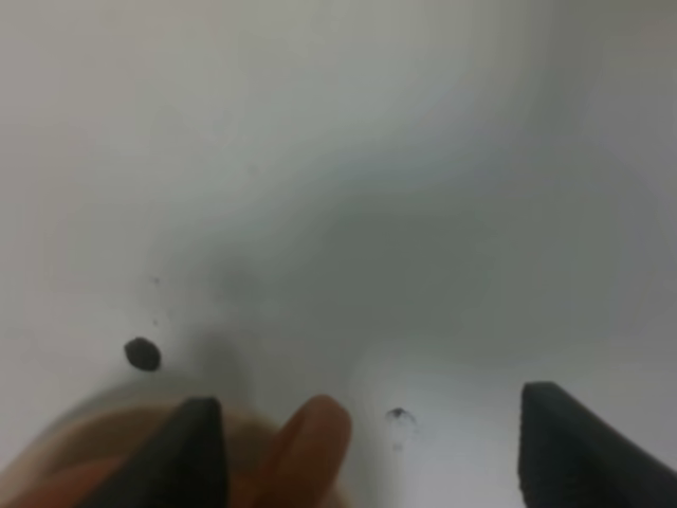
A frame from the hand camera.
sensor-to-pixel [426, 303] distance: 19.0 cm
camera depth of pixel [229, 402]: 18.3 cm
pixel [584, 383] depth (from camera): 19.1 cm
